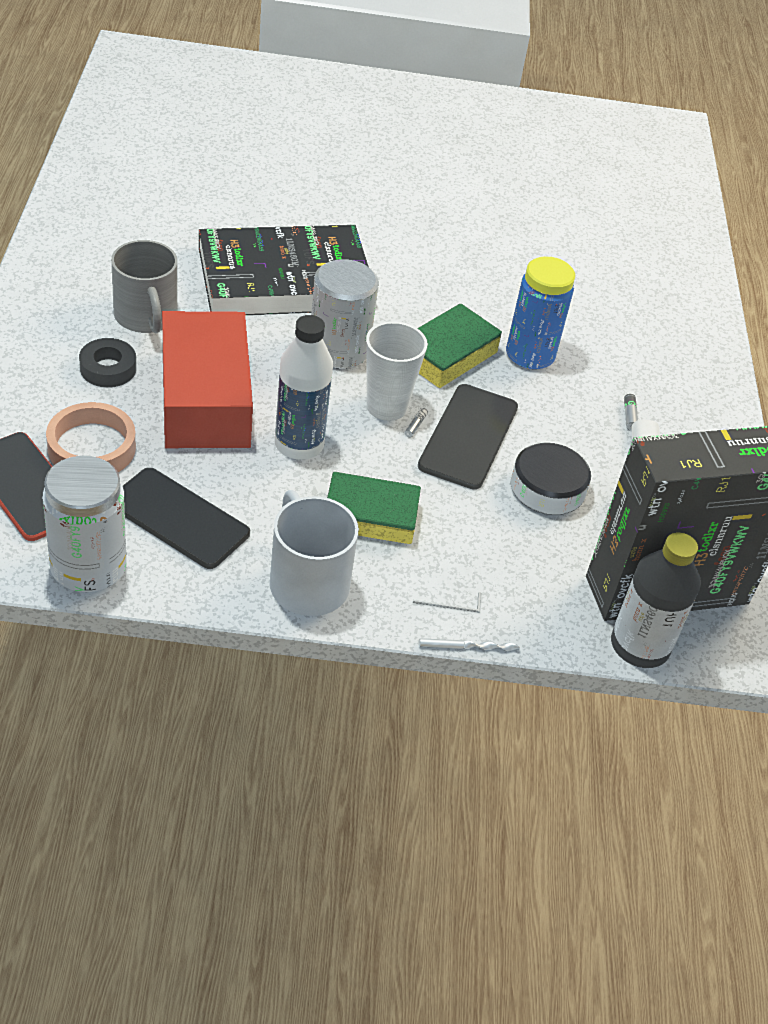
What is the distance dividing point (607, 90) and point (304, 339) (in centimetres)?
258.7

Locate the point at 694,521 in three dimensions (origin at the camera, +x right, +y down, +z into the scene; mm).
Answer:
(297, 9, 1297)

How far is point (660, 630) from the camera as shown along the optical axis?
4.298ft

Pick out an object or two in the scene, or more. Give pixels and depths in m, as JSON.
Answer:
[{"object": "bottle", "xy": [657, 603], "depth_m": 1.284}, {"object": "can", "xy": [550, 478], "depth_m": 1.473}]

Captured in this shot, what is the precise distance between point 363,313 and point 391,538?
0.286m

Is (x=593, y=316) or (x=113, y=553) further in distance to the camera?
(x=593, y=316)

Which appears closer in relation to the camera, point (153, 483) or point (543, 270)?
point (153, 483)

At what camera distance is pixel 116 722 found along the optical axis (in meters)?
2.160

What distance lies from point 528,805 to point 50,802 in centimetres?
73.9

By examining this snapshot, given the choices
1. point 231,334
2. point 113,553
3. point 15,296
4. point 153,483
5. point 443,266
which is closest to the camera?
point 113,553

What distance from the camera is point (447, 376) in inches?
62.90

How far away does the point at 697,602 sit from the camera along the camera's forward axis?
140.3cm

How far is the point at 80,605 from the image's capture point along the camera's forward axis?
1.329 metres

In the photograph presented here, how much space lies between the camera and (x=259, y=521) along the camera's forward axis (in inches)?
56.30

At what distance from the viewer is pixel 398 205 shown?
1.848 meters

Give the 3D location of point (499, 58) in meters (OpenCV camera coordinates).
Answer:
(0.194, -0.763, 2.281)

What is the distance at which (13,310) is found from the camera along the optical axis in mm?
1613

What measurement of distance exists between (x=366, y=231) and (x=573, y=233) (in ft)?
0.940
